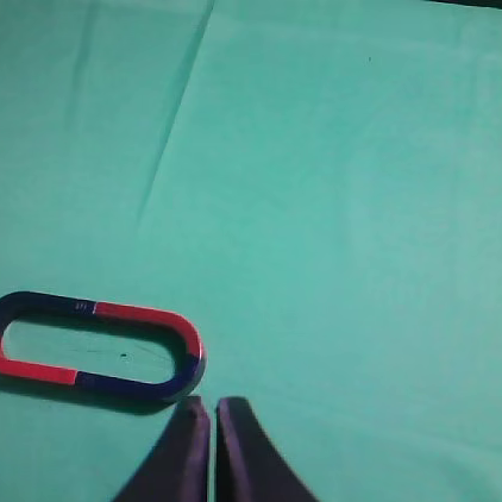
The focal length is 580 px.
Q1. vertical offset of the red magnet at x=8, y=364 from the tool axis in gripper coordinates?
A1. Down: 15.7 centimeters

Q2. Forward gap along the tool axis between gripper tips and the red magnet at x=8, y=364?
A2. 24.2 centimeters

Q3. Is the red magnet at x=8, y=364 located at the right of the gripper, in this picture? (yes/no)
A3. No

